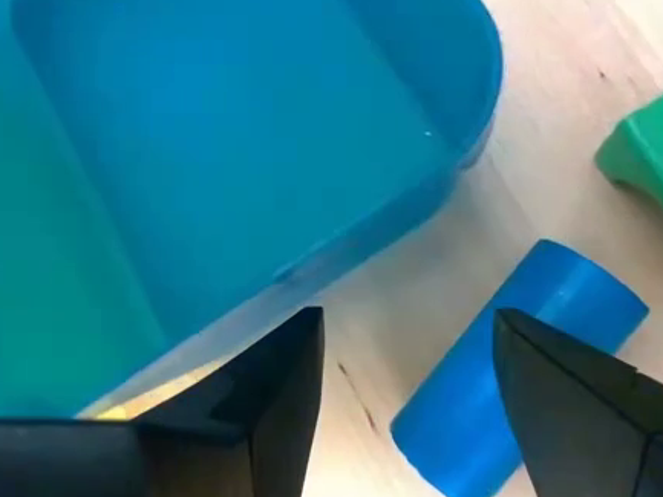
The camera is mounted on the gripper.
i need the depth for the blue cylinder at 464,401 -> The depth is 110mm.
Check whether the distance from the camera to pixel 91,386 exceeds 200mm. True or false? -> False.
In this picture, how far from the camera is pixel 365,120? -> 144mm.
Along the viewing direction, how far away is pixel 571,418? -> Roughly 72mm from the viewpoint.
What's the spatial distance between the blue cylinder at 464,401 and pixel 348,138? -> Looks like 79mm.
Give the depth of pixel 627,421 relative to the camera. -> It's about 59mm away.
